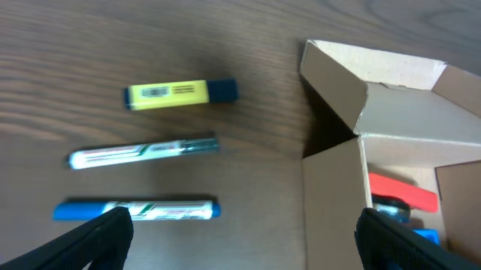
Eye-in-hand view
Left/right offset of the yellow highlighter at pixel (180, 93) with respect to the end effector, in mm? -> left: 62 mm
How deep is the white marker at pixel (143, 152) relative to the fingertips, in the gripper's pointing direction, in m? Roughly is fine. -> 0.12 m
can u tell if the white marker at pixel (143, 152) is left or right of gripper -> left
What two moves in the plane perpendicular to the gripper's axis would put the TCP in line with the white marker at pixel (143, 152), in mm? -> left: 91 mm / down: 41 mm
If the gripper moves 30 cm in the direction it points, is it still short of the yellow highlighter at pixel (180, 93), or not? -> no
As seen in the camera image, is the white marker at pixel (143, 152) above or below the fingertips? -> above
